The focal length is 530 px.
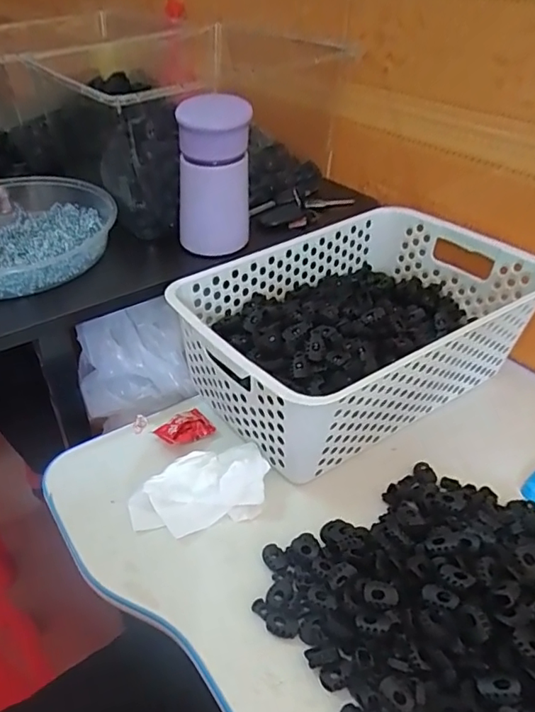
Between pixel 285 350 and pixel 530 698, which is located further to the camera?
pixel 285 350

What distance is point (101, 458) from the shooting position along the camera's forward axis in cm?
47.6

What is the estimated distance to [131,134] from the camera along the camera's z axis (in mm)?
622

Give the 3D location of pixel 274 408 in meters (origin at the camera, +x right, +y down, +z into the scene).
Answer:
(0.001, 0.045, 0.408)

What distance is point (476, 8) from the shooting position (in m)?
0.56

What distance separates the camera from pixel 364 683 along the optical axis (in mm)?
316

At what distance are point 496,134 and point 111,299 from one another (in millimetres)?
402

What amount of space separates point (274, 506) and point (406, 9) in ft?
1.71

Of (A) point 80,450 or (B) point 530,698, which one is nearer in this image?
(B) point 530,698

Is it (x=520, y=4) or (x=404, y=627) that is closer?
(x=404, y=627)

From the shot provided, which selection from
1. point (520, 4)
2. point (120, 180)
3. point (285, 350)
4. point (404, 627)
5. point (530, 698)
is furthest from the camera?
point (120, 180)

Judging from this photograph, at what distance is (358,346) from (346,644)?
0.25 m

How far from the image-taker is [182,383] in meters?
0.56

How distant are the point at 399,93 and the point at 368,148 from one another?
2.91 inches

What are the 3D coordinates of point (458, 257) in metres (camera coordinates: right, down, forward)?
(0.193, -0.095, 0.622)

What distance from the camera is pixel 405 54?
0.64 meters

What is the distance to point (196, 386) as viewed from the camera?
0.53 meters

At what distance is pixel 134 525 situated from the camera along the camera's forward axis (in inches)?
16.06

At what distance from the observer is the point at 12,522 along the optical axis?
3.851 feet

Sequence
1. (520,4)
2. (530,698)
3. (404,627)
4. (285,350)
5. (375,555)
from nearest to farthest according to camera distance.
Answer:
(530,698), (404,627), (375,555), (285,350), (520,4)

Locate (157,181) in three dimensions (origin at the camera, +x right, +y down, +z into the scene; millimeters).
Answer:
(-126, -182, 590)

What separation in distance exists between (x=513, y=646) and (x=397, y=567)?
0.08m

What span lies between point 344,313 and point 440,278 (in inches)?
5.99
